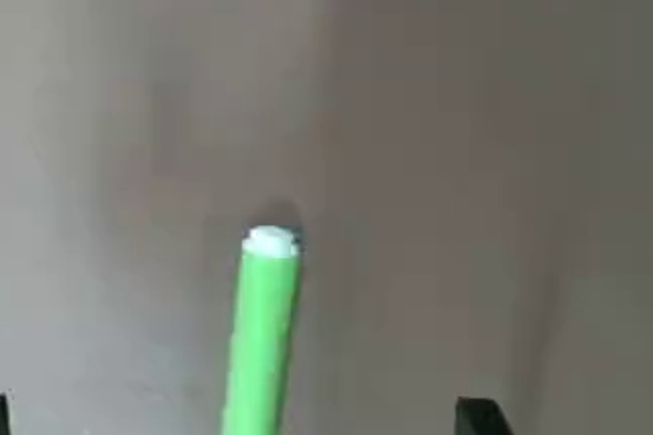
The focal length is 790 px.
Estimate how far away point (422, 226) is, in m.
0.191
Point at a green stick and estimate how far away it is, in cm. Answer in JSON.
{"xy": [255, 407], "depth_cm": 20.0}
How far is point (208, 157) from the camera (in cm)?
19.0
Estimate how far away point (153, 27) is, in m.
0.186
